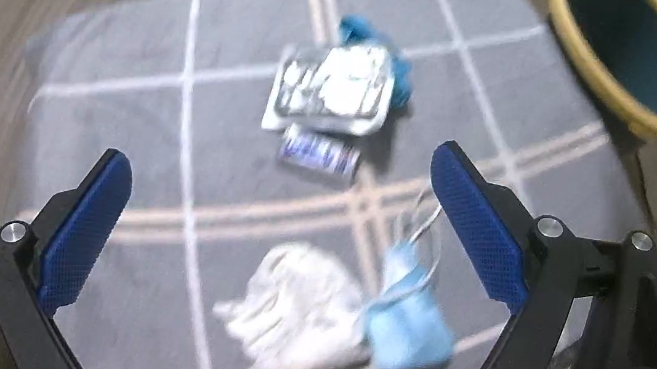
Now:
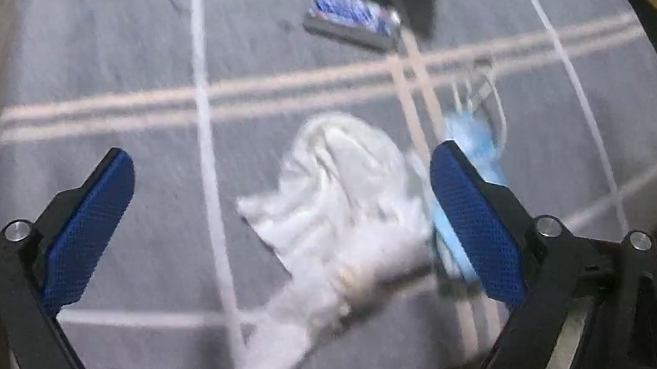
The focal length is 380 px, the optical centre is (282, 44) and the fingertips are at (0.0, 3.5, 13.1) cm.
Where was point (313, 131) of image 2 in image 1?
[276, 257]
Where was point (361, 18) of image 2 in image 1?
[325, 157]
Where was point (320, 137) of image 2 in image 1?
[282, 261]
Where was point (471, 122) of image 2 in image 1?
[408, 251]
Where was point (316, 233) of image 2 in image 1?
[274, 333]
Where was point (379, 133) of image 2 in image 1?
[330, 259]
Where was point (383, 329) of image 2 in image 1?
out of view
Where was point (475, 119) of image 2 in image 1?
[414, 246]
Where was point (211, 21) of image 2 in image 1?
[198, 153]
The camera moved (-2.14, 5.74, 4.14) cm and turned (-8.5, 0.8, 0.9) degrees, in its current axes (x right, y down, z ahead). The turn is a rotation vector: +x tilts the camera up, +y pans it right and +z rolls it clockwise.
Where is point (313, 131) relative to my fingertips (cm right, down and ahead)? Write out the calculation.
Same point in image 1: (276, 257)
Lens distortion: too large to triangulate
Depth ≈ 18.4 cm
Right of the camera = (x − centre x) × depth ÷ focal length = (313 − 282) × 18.4 ÷ 380 = 1.5 cm
Down from the camera = (y − centre y) × depth ÷ focal length = (131 − 44) × 18.4 ÷ 380 = 4.2 cm
Offset = (right, down, depth) − fingertips = (1.5, 4.2, 18.4) − (0.0, 3.5, 13.1) = (1.5, 0.7, 5.3) cm
Between the fingers? no
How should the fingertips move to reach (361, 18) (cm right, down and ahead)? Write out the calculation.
Same point in image 1: (325, 157)
Lens distortion: too large to triangulate
Depth ≈ 22.7 cm
Right of the camera = (x − centre x) × depth ÷ focal length = (361 − 282) × 22.7 ÷ 380 = 4.7 cm
Down from the camera = (y − centre y) × depth ÷ focal length = (18 − 44) × 22.7 ÷ 380 = -1.6 cm
Offset = (right, down, depth) − fingertips = (4.7, -1.6, 22.7) − (0.0, 3.5, 13.1) = (4.7, -5.1, 9.6) cm
Between the fingers? no
